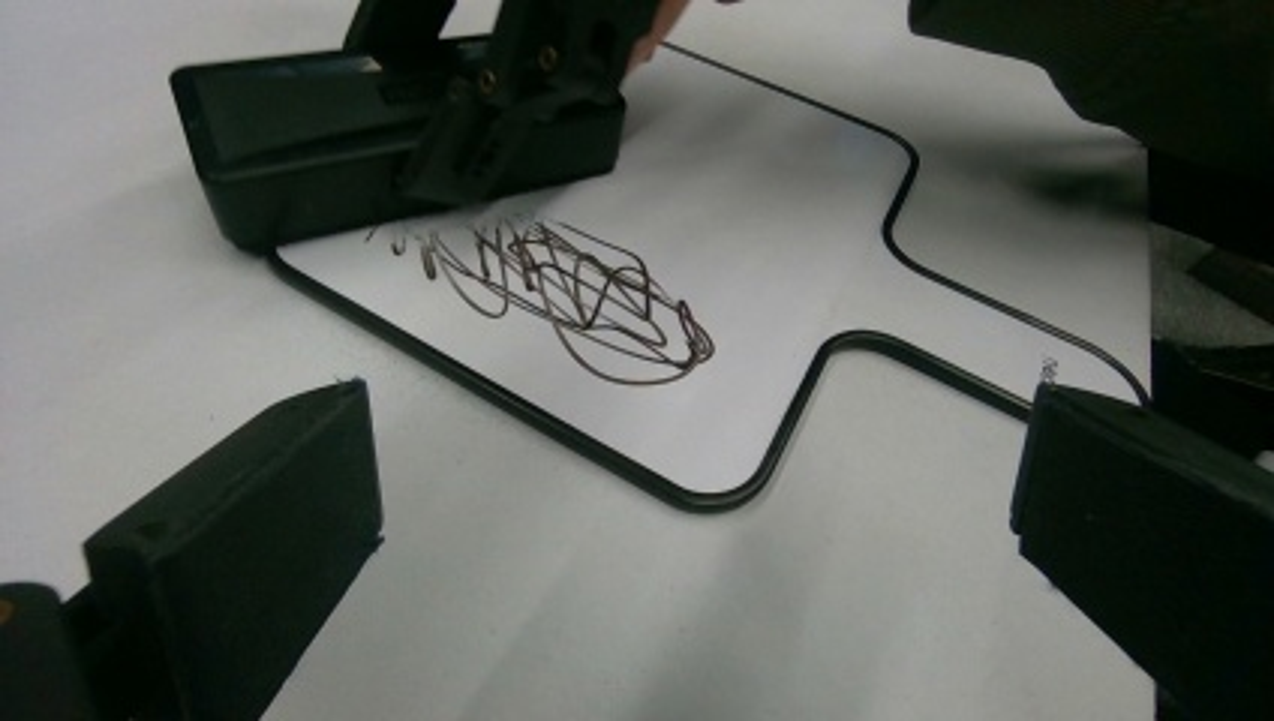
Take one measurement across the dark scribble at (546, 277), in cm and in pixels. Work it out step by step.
True size ≈ 8.6 cm
Edges: (460, 231), (701, 361)
Size in pixels = √((701 - 460)² + (361 - 231)²) = 274 px
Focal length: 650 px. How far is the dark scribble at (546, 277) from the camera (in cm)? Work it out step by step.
Depth = focal length · true size / size in pixels = 650 · 8.6 / 274 = 20.4 cm
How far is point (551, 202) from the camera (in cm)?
22.1
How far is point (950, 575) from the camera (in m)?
0.156
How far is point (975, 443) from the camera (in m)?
0.182
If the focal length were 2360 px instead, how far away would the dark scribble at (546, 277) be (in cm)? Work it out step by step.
Depth = focal length · true size / size in pixels = 2360 · 8.6 / 274 = 74.1 cm
